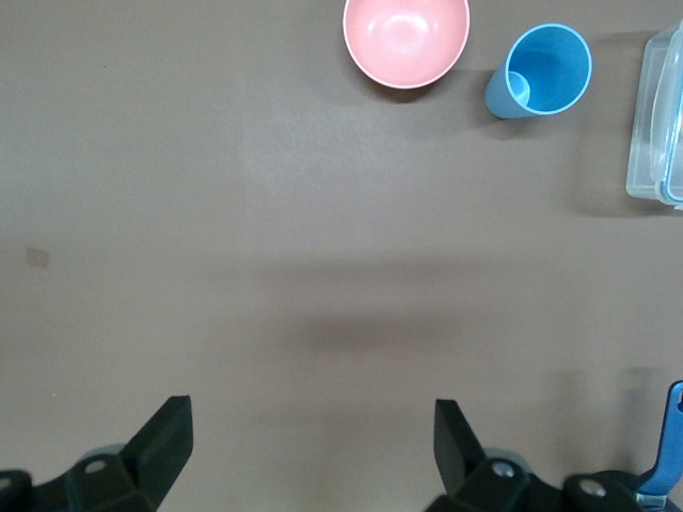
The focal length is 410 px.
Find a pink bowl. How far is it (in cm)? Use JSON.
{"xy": [403, 43], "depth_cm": 48.4}
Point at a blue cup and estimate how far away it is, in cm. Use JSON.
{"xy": [541, 77], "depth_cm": 46.5}
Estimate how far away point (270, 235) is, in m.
0.531
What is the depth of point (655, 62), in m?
0.479
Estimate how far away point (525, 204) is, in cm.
52.1
